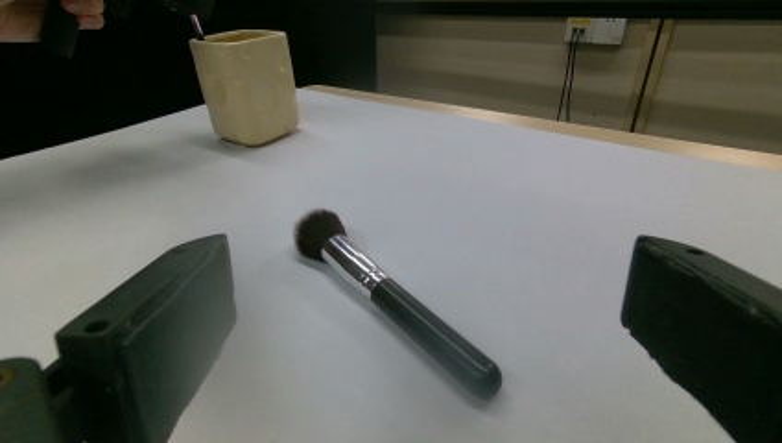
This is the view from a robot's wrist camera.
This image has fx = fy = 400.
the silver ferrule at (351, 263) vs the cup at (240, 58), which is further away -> The cup
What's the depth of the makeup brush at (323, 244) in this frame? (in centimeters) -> 25.2 cm
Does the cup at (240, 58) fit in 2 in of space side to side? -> No
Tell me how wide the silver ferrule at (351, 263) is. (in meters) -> 0.017 m
